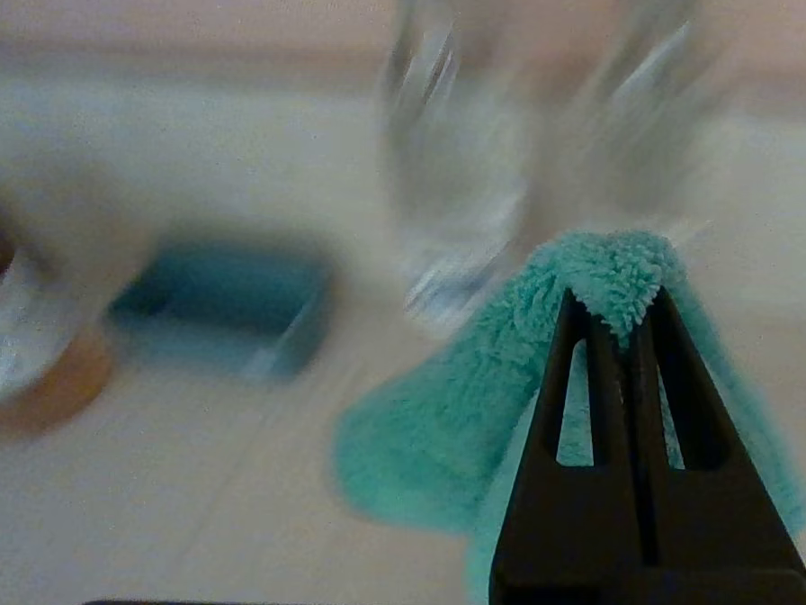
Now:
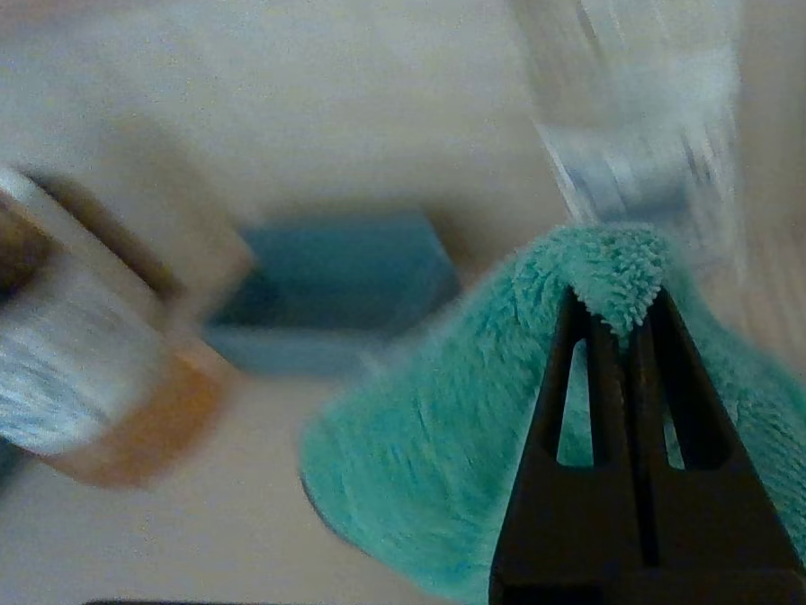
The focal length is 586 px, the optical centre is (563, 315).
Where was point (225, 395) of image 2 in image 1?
[117, 370]
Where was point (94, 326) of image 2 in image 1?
[31, 307]
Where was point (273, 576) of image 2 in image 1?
[164, 500]
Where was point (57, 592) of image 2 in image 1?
out of view
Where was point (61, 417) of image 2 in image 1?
out of view
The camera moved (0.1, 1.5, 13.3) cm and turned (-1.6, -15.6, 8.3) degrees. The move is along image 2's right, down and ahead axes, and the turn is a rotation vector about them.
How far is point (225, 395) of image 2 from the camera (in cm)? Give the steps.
Same point in image 1: (117, 370)
Lens distortion: small
With the camera's turn undone = (117, 370) rotated by (1.6, 15.6, -8.3) degrees = (340, 391)
Parallax in x = 340 - 225 = 115 px
Pixels from centre = 340 - 563 = -223 px
Depth = (focal length · move right - pixels from centre · move ahead) / parallax = (586 · 0.1 - (-223) · 13.3) / 115 = (58.6 - (-2965.9)) / 115 = 3024.5 / 115 = 26.3 cm
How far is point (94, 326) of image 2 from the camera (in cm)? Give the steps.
Same point in image 1: (31, 307)
Lens distortion: small
With the camera's turn undone = (31, 307) rotated by (1.6, 15.6, -8.3) degrees = (271, 347)
Parallax in x = 271 - 94 = 177 px
Pixels from centre = 271 - 563 = -292 px
Depth = (focal length · move right - pixels from centre · move ahead) / parallax = (586 · 0.1 - (-292) · 13.3) / 177 = (58.6 - (-3883.6)) / 177 = 3942.2 / 177 = 22.3 cm
